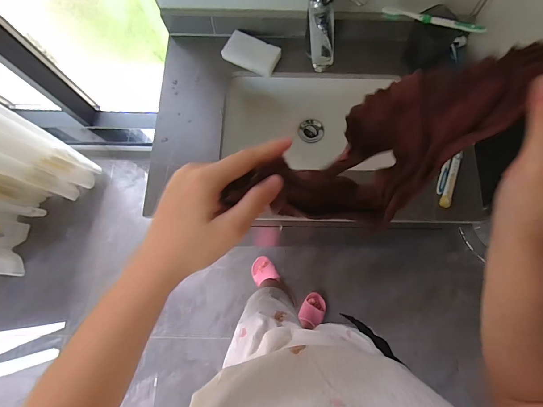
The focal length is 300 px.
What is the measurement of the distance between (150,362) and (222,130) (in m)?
1.097

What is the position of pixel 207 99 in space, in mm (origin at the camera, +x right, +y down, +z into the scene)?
(-119, -198, 597)

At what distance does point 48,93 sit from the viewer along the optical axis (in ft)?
3.906

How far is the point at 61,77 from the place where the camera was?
3.927 feet

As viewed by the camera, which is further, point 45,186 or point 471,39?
point 45,186

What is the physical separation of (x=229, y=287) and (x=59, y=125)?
1231 millimetres

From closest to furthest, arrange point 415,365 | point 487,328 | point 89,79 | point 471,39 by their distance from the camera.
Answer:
point 487,328
point 471,39
point 415,365
point 89,79

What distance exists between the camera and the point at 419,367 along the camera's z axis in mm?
1179

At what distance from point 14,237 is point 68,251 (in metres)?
0.198

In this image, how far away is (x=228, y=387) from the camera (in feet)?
0.884

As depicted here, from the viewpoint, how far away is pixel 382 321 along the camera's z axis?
1.230 meters

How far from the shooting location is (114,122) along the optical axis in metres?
1.423

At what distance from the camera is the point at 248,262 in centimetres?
134.3

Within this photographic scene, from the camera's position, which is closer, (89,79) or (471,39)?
(471,39)

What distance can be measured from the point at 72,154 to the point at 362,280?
1264 millimetres

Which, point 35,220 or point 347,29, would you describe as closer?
point 347,29

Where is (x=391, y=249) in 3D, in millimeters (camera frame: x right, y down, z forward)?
(499, 190, 1211)

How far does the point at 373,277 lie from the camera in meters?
1.246

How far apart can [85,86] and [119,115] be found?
15.8 centimetres

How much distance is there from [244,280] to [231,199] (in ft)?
3.810

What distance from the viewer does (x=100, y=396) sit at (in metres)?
0.262

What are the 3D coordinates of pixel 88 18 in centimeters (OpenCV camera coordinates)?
(-69.2, -70.6, 123.6)

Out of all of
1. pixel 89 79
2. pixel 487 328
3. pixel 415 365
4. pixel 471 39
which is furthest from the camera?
pixel 89 79
